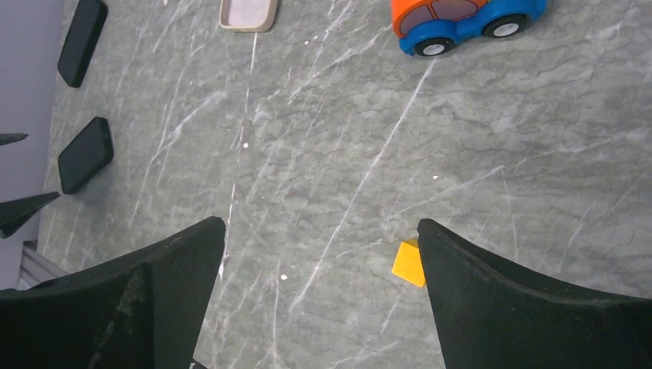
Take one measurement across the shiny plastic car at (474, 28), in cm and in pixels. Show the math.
Physical size ≈ 8.8 cm
Opposite edges: (392, 28), (524, 28)
Size in the image = 524 − 392 = 132 px
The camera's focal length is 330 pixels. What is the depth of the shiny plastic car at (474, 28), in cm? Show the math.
Distance from the camera = focal length × physical size ÷ size in the image = 330 × 8.8 ÷ 132 = 22.0 cm
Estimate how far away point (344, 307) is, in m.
0.288
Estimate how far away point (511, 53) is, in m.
0.230
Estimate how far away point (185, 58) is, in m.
0.417
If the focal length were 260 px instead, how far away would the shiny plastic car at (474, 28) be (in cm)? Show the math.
Distance from the camera = focal length × physical size ÷ size in the image = 260 × 8.8 ÷ 132 = 17.3 cm
